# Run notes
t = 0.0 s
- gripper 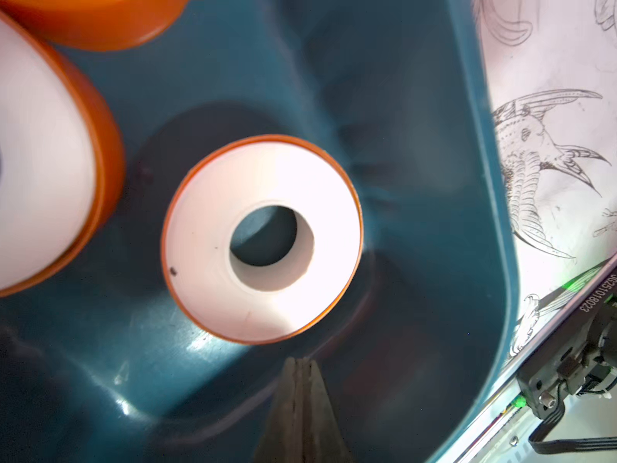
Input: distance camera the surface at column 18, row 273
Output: 0.065 metres
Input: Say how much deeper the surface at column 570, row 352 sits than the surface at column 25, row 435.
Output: 0.139 metres
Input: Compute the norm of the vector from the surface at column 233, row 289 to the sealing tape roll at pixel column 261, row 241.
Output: 0.032 metres
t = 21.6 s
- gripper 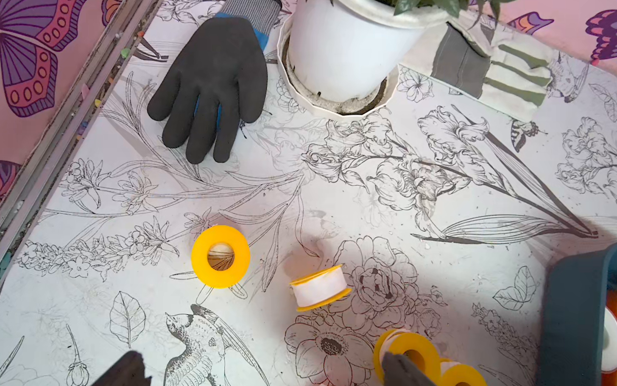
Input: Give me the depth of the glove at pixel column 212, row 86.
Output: 0.322 metres
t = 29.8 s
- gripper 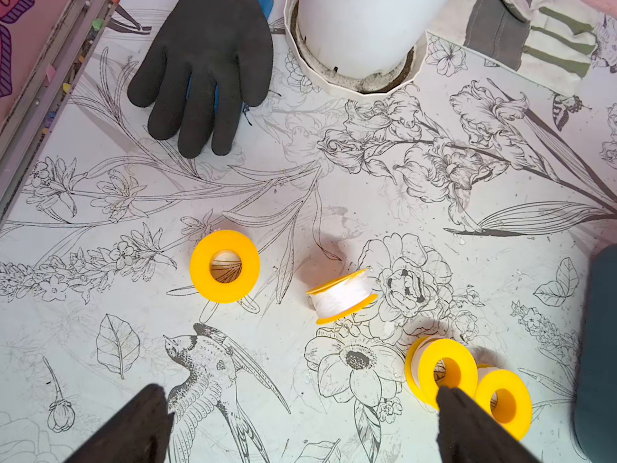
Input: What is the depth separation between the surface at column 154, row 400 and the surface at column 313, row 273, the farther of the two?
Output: 0.222 metres
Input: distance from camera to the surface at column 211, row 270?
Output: 0.294 metres
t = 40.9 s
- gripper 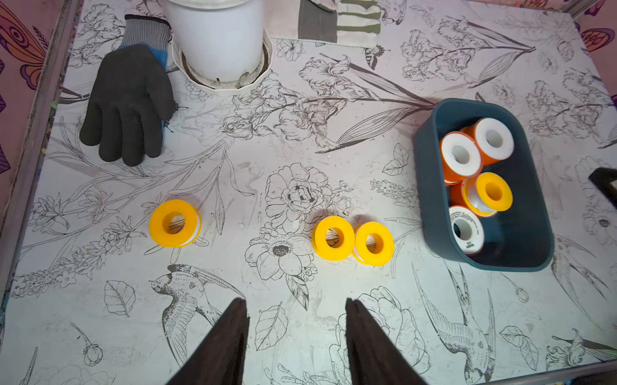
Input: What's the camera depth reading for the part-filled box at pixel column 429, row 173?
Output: 0.333 metres
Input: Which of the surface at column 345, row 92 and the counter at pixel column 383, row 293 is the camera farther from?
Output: the surface at column 345, row 92
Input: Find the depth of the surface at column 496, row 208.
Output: 0.315 metres
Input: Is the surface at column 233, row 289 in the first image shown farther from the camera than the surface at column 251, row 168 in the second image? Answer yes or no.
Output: no
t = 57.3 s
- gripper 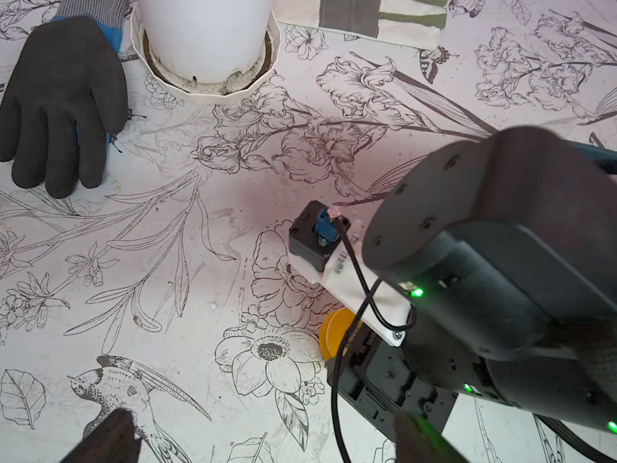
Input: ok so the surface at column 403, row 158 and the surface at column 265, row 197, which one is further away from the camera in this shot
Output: the surface at column 403, row 158
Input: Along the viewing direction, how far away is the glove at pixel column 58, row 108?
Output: 0.291 metres
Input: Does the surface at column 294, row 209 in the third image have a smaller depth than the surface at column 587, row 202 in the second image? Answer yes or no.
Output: yes
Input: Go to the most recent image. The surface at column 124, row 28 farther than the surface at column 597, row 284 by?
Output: 0.262 metres
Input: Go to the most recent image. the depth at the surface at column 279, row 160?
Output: 0.361 metres
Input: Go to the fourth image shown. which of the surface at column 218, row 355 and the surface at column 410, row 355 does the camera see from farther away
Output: the surface at column 410, row 355
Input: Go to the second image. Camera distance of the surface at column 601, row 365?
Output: 0.306 metres
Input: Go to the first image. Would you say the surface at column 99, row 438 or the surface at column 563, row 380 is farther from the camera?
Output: the surface at column 563, row 380
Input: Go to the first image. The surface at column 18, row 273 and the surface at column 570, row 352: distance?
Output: 0.358 metres
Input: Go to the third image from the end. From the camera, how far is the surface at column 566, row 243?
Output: 0.369 metres
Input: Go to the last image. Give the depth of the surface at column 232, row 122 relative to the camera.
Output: 0.361 metres
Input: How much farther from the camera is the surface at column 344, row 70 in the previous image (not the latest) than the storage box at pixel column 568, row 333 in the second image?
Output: 0.072 metres
